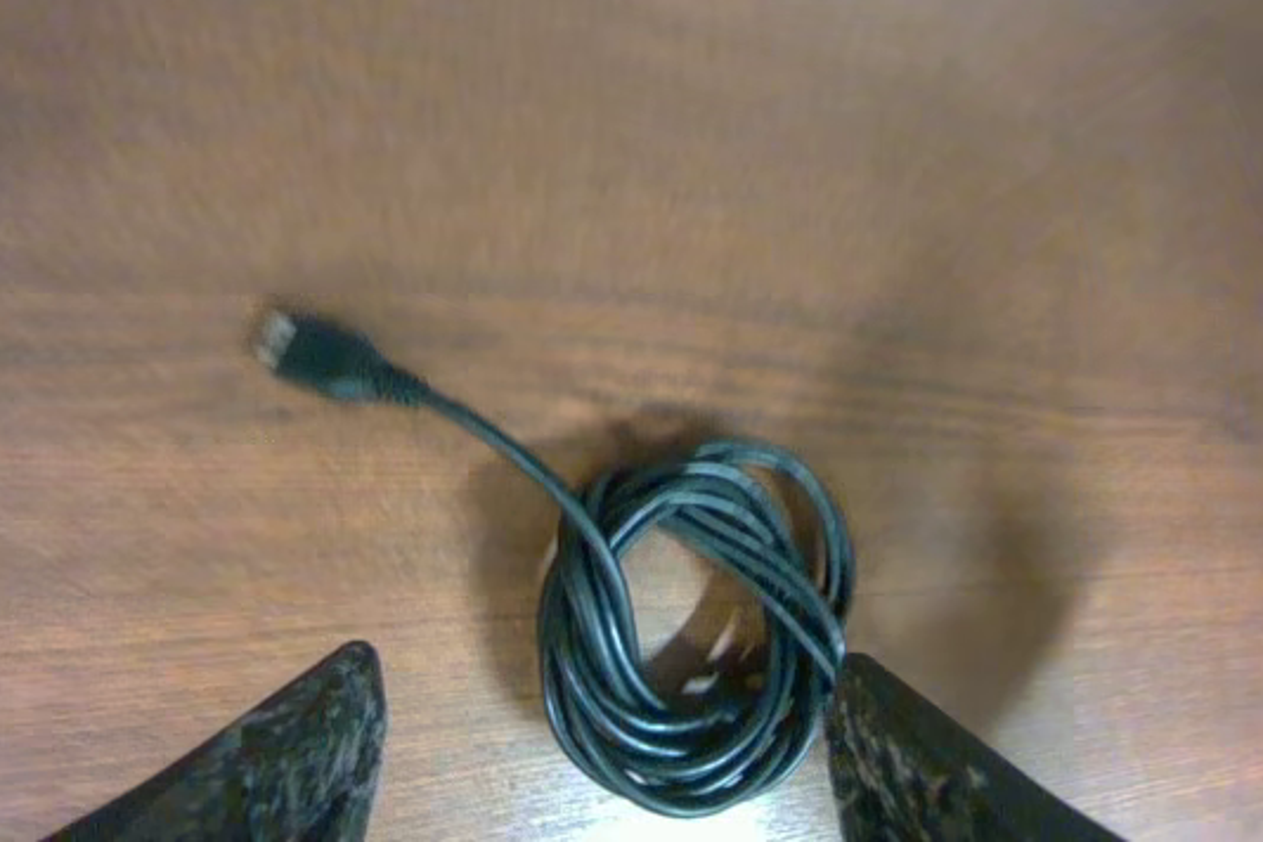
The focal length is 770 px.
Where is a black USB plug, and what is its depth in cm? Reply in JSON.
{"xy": [318, 353], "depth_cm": 22.0}
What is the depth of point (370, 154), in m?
0.246
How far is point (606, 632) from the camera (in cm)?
23.1
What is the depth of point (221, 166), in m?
0.226
